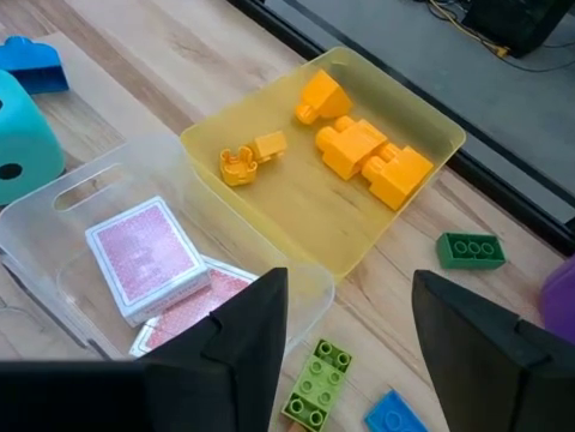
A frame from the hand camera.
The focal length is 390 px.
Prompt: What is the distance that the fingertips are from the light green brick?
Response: Close to 21.5cm.

